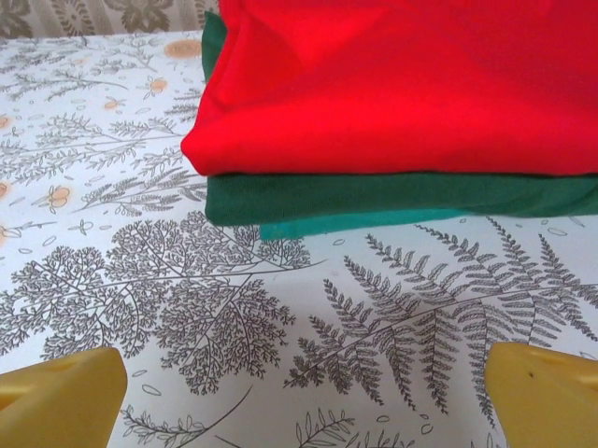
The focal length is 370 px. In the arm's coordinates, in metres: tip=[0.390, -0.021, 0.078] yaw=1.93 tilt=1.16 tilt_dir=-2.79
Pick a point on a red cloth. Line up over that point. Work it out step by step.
Red cloth: pixel (348, 86)
Where the gripper would land: (307, 424)
Offset right in the image: about 0.019 m
Offset up in the image: about 0.102 m
Image right, in the arm's axes = (cos(yaw), sin(yaw)) = (cos(1.93), sin(1.93)) = (-0.352, 0.936)
Image up, in the arm's axes = (-sin(yaw), cos(yaw)) = (-0.936, -0.352)
Move = offset right * image right + offset up * image up = 0.019 * (-0.352, 0.936) + 0.102 * (-0.936, -0.352) = (-0.102, -0.018) m
Goal = tip + move = (0.390, -0.021) + (-0.102, -0.018) = (0.288, -0.039) m
Distance to move = sqrt((-0.102)^2 + (-0.018)^2) = 0.104 m
Already lined up (within 0.02 m)? 0.104 >= 0.02, so no
